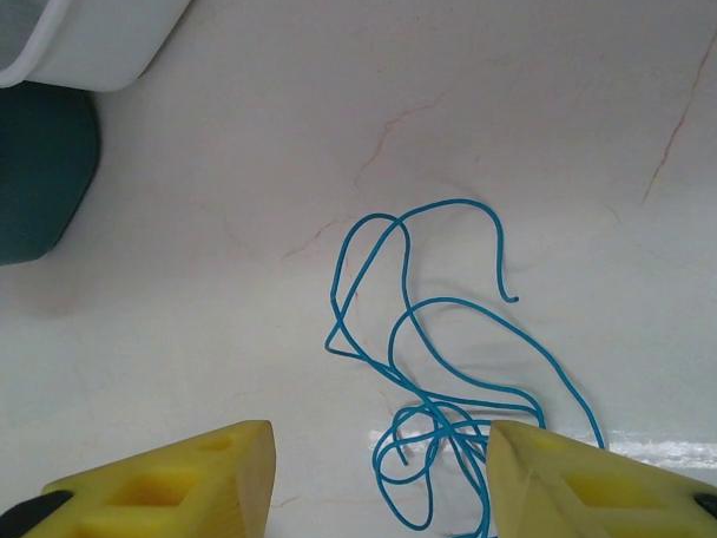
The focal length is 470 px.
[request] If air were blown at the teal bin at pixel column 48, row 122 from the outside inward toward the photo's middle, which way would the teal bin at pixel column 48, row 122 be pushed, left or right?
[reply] right
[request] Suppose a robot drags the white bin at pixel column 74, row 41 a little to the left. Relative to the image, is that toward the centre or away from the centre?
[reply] away from the centre
